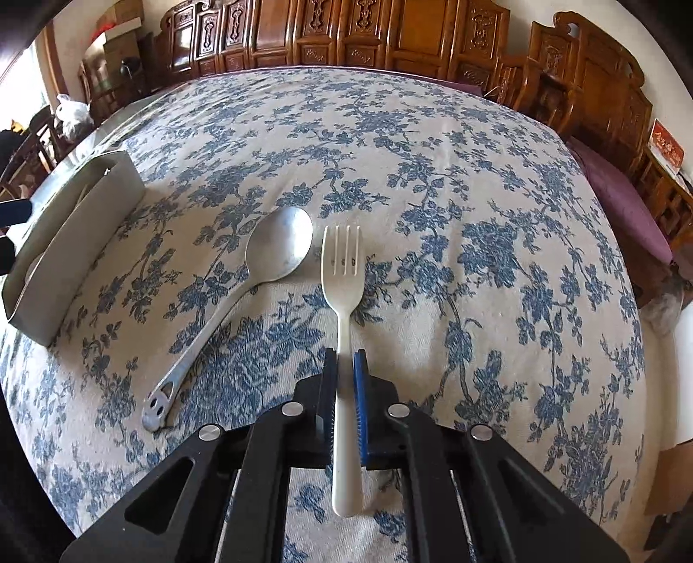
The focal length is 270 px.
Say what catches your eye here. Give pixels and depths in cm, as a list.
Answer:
- metal spoon (277, 247): 15.9 cm
- white plastic fork (342, 277): 14.8 cm

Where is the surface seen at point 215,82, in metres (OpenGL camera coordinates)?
(-0.327, 0.530, -0.457)

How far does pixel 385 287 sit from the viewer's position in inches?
6.06

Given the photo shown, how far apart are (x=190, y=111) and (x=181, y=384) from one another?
0.48 meters

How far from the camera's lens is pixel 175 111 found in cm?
36.1

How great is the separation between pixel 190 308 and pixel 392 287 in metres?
0.12

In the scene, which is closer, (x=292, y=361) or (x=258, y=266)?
(x=292, y=361)

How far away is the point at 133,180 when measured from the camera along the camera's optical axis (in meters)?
0.19

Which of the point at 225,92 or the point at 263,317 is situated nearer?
the point at 263,317

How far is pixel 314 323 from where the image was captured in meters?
0.14

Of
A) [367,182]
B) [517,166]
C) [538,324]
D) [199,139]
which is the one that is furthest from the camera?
[199,139]

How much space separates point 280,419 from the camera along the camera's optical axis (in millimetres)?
73

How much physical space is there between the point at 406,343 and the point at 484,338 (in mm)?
48

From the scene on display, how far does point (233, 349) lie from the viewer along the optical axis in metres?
0.13

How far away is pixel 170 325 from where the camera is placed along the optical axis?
0.14 m

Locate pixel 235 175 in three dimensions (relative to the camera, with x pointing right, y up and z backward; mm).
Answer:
(-100, 108, -215)

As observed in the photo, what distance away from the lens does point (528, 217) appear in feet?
0.63

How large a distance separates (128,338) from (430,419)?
18.2cm
